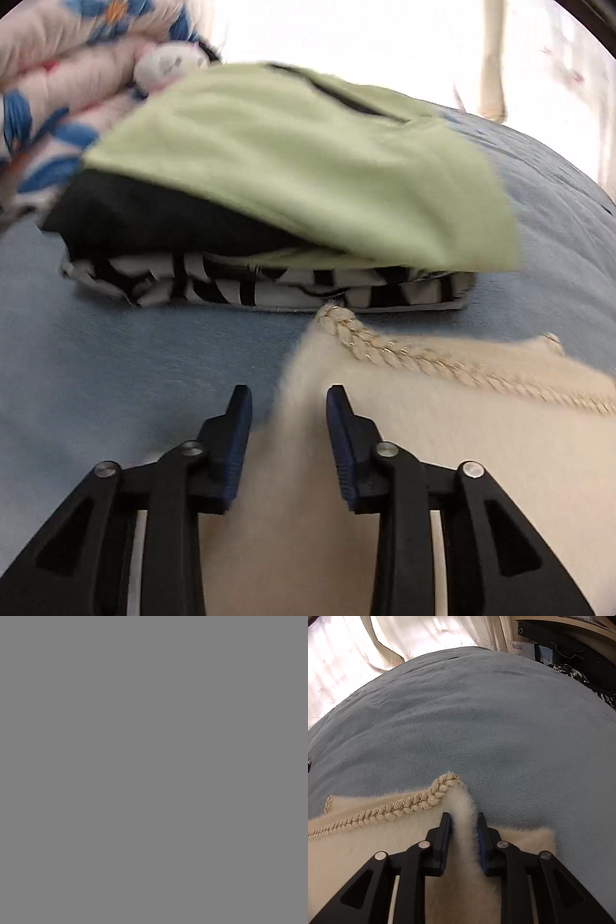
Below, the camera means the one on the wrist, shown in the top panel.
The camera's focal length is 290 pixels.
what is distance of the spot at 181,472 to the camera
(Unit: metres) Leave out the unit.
0.060

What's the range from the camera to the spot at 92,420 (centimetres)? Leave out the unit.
11.6

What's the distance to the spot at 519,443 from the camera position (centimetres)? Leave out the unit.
10.2

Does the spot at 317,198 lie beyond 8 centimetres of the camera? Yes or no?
Yes

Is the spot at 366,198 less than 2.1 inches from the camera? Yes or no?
No

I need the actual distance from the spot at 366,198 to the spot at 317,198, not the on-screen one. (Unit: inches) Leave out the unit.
0.8

